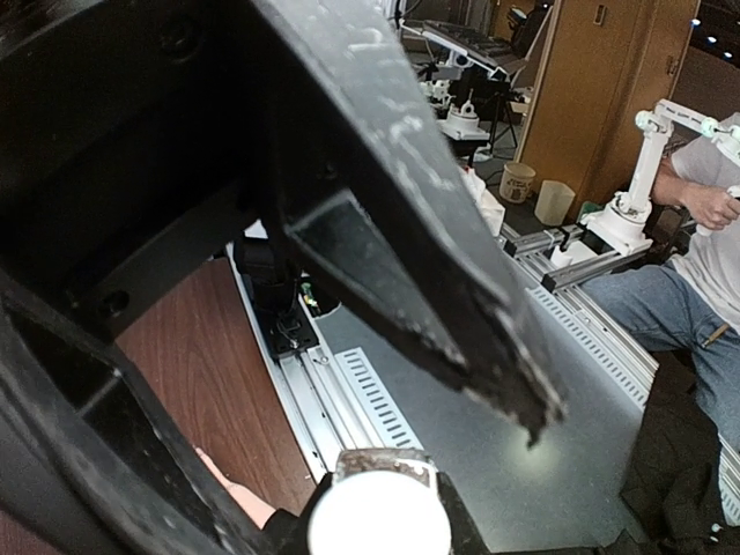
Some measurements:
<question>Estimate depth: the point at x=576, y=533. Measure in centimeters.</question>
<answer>34.3</answer>
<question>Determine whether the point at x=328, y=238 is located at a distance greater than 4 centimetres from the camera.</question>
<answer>yes</answer>
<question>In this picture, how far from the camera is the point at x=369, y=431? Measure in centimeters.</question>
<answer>43.4</answer>
